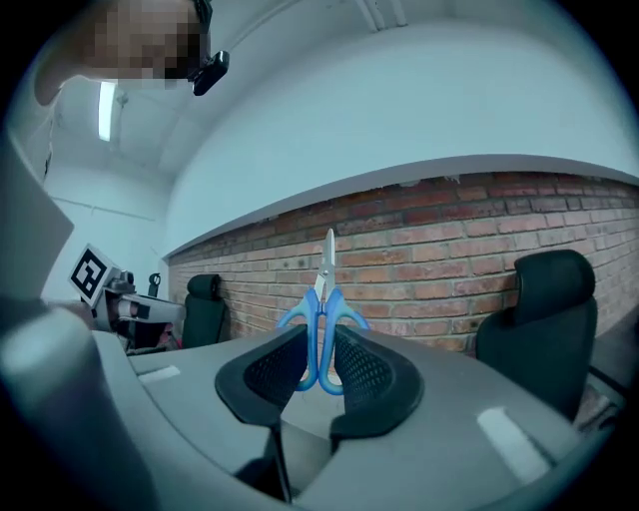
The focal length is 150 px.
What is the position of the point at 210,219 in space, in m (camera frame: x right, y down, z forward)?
(-0.709, -0.202, 0.817)

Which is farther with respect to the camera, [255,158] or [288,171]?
[255,158]

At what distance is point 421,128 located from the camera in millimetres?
309

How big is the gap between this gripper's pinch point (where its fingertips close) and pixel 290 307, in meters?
0.563

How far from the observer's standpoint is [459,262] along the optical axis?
1.162 ft

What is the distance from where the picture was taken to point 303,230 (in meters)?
0.628

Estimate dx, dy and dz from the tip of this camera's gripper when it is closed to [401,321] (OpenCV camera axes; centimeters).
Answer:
(25.8, 17.0, 30.8)

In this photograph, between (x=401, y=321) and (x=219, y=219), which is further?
(x=219, y=219)

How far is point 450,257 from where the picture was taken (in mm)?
369

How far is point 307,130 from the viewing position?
0.505 metres

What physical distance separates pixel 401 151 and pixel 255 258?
777 millimetres

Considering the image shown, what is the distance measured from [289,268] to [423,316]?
535 mm

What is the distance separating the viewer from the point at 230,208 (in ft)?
2.284

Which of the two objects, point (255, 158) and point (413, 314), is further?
point (255, 158)

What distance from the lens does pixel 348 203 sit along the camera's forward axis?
1.780 feet

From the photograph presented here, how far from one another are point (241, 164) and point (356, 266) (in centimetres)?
80.8

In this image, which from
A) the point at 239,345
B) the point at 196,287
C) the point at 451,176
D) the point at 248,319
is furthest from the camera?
the point at 196,287

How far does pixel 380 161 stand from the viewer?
0.361 m

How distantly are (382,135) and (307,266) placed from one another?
0.529 m

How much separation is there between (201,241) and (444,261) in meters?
1.489

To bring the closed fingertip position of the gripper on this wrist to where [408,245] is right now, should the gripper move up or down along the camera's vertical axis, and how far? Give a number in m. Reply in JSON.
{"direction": "up", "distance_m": 0.072}

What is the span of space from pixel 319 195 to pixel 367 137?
245mm

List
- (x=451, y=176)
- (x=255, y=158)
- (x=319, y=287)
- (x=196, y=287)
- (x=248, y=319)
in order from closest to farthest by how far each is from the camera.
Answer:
(x=319, y=287)
(x=451, y=176)
(x=255, y=158)
(x=248, y=319)
(x=196, y=287)

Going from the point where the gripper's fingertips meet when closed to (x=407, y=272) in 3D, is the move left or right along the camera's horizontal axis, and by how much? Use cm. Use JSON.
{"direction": "right", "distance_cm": 27.3}

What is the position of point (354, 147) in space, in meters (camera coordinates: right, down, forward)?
(0.101, -0.318, 0.402)

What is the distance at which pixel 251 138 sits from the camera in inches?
27.99

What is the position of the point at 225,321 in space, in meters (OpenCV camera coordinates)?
(-0.659, 0.484, 0.866)
